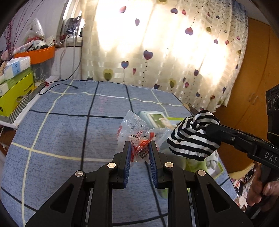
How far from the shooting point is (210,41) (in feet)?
1.875

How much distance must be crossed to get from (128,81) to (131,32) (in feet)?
1.028

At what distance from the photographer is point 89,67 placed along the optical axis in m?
0.514

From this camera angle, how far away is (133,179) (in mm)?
224

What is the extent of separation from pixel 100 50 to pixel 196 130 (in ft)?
1.996

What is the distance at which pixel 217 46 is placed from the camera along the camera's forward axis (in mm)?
585

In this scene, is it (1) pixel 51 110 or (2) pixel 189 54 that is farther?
(2) pixel 189 54

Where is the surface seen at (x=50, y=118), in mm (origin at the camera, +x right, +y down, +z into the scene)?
(-297, 4, 274)

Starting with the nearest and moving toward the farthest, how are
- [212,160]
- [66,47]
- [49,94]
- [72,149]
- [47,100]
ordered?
[72,149]
[212,160]
[47,100]
[49,94]
[66,47]

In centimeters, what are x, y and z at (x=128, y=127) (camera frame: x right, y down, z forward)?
(-1.3, 1.2, 13.6)

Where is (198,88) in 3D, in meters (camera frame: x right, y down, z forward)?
(0.569, -0.277, 0.882)

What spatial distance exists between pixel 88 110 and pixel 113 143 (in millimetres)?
163

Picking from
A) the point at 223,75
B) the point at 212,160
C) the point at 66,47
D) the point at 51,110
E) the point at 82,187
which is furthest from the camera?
the point at 223,75

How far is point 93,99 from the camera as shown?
0.426 metres

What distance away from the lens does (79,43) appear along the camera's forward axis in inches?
19.02

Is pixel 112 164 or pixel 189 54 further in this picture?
pixel 189 54

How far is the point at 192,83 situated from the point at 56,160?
3.400 ft

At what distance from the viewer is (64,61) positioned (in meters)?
0.518

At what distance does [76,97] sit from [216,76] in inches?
42.51

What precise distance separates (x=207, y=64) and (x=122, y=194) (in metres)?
1.046

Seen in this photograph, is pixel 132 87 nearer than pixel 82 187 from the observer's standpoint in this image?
No

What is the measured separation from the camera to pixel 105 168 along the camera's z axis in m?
0.072

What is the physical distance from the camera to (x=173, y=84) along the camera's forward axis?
2.531 ft
